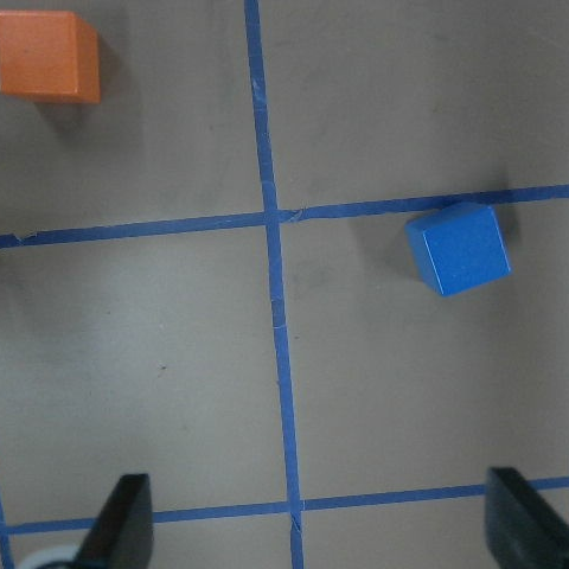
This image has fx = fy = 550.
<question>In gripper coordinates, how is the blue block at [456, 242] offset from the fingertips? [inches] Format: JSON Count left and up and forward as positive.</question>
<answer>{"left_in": -4.3, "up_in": 2.6, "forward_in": 8.2}</answer>
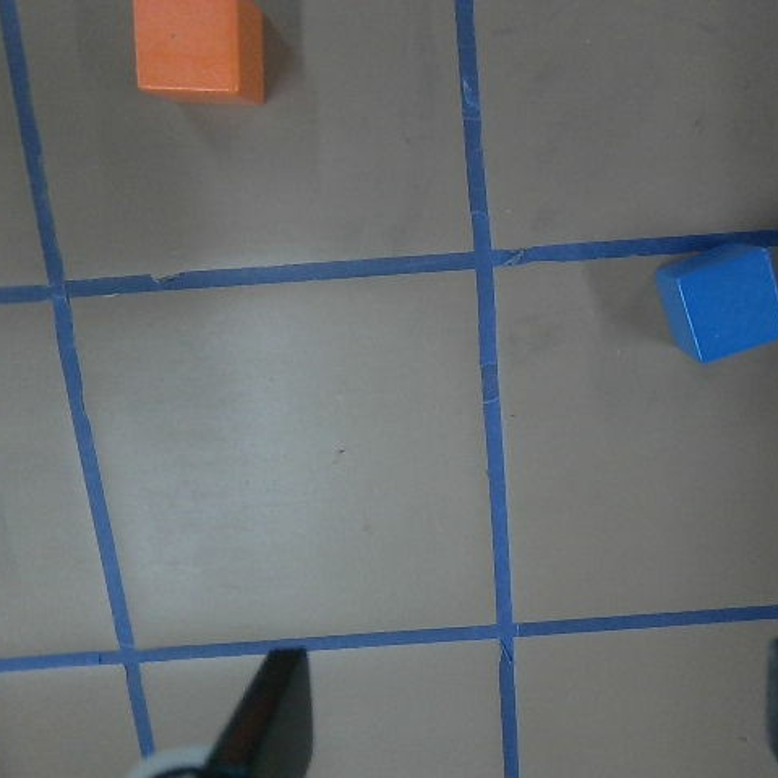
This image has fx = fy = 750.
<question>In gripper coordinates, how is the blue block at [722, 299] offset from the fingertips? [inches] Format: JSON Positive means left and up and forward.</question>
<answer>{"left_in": -4.5, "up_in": 3.3, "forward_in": 9.3}</answer>
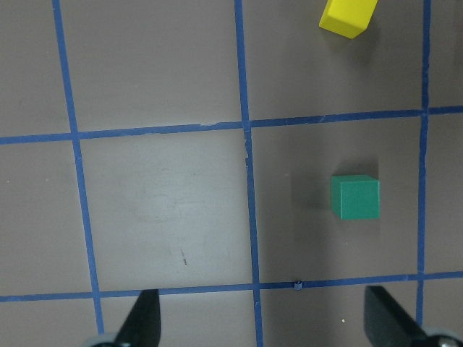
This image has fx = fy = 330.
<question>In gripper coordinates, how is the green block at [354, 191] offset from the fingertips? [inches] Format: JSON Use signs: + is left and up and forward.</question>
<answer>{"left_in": -5.6, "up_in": 0.3, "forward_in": 10.5}</answer>
